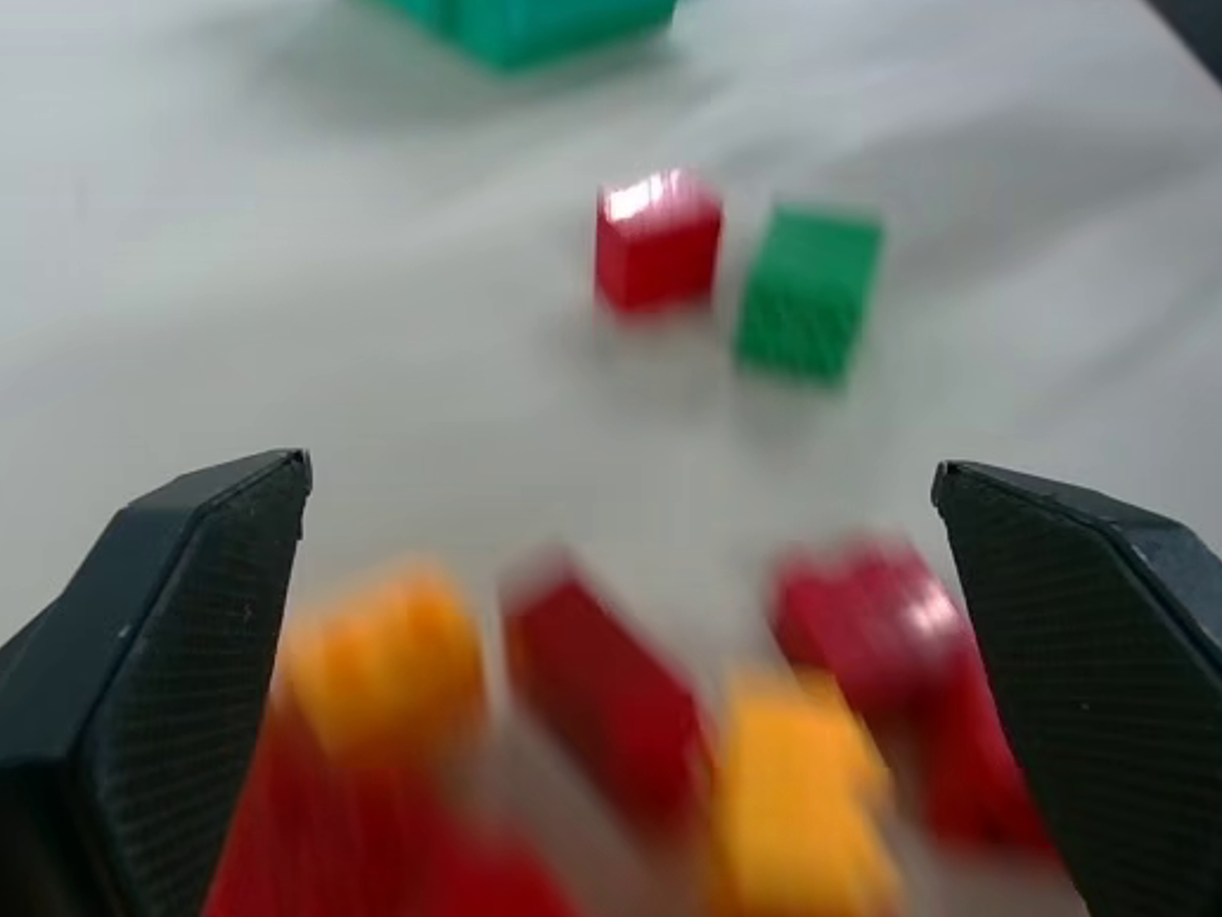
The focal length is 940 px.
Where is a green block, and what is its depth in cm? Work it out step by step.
Pixel: (813, 271)
Edges: (748, 276), (866, 305)
Size in the image = sqrt((866 - 748)^2 + (305 - 276)^2) = 122 px
Actual size: about 3.0 cm
Distance = focal length * actual size / size in the image = 940 * 3.0 / 122 = 23.1 cm
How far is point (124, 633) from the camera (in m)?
0.063
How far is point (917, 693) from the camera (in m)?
0.167
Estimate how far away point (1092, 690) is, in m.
0.074
